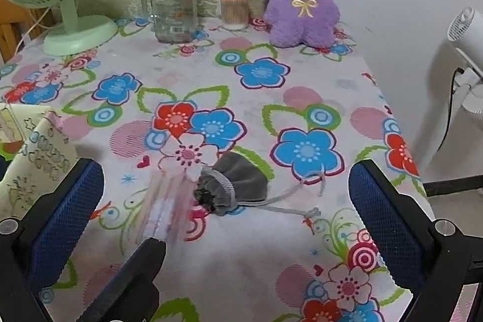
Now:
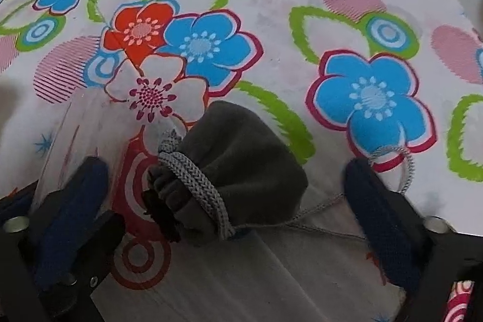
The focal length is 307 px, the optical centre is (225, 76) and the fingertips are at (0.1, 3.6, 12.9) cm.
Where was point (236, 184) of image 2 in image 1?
[239, 180]
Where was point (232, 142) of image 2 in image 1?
[236, 164]
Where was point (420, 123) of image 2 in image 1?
[334, 162]
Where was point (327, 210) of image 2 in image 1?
[280, 200]
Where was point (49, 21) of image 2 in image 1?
[110, 109]
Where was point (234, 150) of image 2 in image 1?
[236, 168]
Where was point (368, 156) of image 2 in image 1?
[302, 177]
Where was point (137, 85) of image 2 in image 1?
[179, 148]
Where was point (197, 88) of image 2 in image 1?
[213, 149]
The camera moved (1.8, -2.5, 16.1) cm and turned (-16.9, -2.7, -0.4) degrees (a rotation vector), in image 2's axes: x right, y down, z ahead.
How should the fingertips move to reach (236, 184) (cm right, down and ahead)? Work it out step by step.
Match in image 1: (239, 180)
Lens distortion: small
Corrected for the turn = (239, 180) rotated by (16.9, 2.7, 0.4) degrees = (252, 86)
Disparity in y = 86 - 184 = -98 px
Pixels from centre = 86 - 76 = 10 px
Depth = (focal length * move down - pixels from centre * move ahead) / disparity = (307 * (-2.5) - 10 * 16.1) / (-98) = (-767.5 - 161) / (-98) = -928.5 / (-98) = 9.5 cm
Right of the camera: about 0.4 cm
Down from the camera: about 3.5 cm
Offset = (right, down, depth) - fingertips = (0.4, 3.5, 9.5) - (0.1, 3.6, 12.9) = (0.3, -0.1, -3.4) cm
If I closed now, would that point be between the fingertips? maybe
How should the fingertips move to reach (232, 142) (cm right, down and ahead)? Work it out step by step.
Match in image 1: (236, 164)
Lens distortion: too large to triangulate
Estimated depth: about 11.4 cm
Right of the camera = (x - centre x) * depth / focal length = (232 - 225) * 11.4 / 307 = 0.3 cm
Down from the camera = (y - centre y) * depth / focal length = (142 - 76) * 11.4 / 307 = 2.5 cm
Offset = (right, down, depth) - fingertips = (0.3, 2.5, 11.4) - (0.1, 3.6, 12.9) = (0.2, -1.1, -1.5) cm
If I closed now, would that point be between the fingertips? maybe
